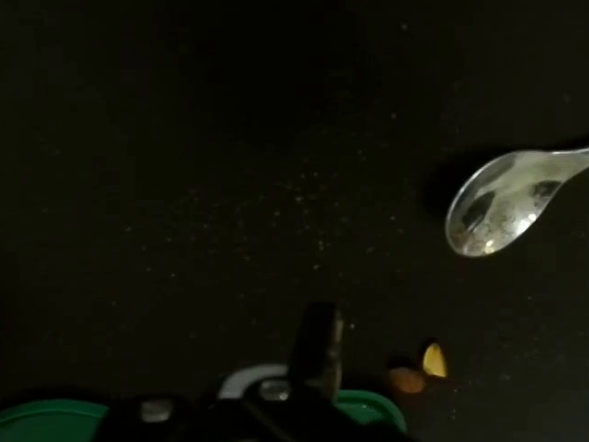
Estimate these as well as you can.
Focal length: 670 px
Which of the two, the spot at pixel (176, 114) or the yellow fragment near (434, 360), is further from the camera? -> the yellow fragment near (434, 360)
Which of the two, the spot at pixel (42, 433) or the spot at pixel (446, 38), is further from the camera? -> the spot at pixel (42, 433)
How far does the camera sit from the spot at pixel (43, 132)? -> 9.0 inches
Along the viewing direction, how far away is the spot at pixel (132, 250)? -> 9.7 inches
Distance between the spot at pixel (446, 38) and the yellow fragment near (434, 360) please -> 5.1 inches
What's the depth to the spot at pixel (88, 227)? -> 9.6 inches
